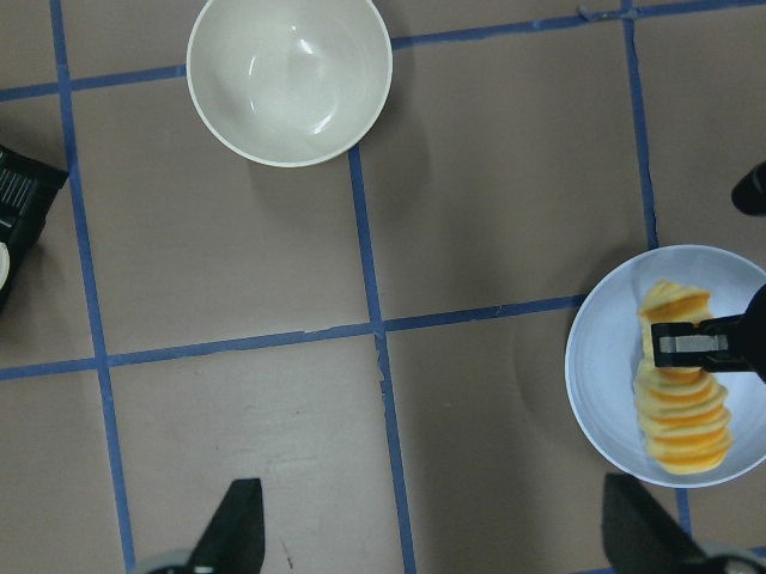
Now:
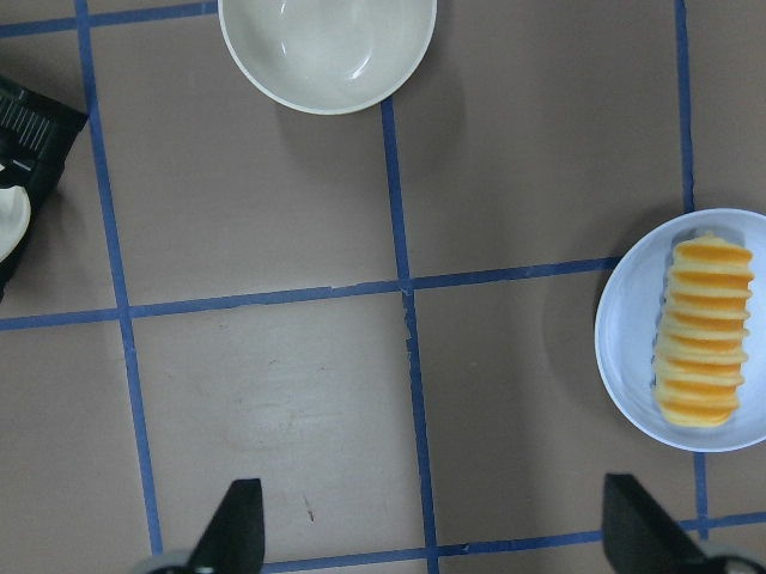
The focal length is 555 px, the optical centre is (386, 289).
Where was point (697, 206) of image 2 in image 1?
[660, 243]
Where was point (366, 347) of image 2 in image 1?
[341, 390]
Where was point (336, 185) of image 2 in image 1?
[307, 233]
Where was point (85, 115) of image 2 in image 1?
[65, 173]
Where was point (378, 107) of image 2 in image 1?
[346, 157]
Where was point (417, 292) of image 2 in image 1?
[388, 334]
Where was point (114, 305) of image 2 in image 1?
[92, 355]
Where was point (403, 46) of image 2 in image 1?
[365, 100]
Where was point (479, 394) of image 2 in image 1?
[454, 434]
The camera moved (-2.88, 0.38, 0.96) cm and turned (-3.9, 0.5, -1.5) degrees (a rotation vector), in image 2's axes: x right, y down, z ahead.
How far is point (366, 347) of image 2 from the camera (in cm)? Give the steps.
Same point in image 1: (341, 390)
Lens distortion: small
Corrected for the turn = (341, 390) rotated by (3.9, -0.5, 1.5) degrees = (334, 350)
Disparity in x = 334 - 366 = -32 px
Pixels from centre = 334 - 386 = -52 px
Depth = (focal length * move right - pixels from centre * move ahead) / disparity = (555 * (-2.88) - (-52) * 0.96) / (-32) = (-1598.4 - (-49.92)) / (-32) = -1548.48 / (-32) = 48.4 cm
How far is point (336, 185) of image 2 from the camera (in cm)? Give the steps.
Same point in image 1: (307, 233)
Lens distortion: small
Corrected for the turn = (307, 233) rotated by (3.9, -0.5, 1.5) degrees = (303, 192)
Disparity in x = 303 - 336 = -33 px
Pixels from centre = 303 - 386 = -83 px
Depth = (focal length * move right - pixels from centre * move ahead) / disparity = (555 * (-2.88) - (-83) * 0.96) / (-33) = (-1598.4 - (-79.68)) / (-33) = -1518.72 / (-33) = 46.0 cm
